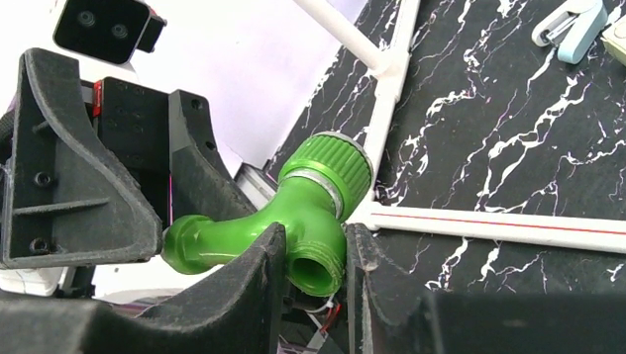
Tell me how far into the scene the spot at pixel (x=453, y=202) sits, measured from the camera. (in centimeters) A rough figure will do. About 45 centimeters.
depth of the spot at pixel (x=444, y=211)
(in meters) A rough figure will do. About 0.43 meters.
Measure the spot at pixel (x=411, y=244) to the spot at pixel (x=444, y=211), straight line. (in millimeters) About 58 millimeters.
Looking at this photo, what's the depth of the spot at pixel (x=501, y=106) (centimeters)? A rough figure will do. About 45 centimeters.
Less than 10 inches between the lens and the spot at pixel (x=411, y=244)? Nope.
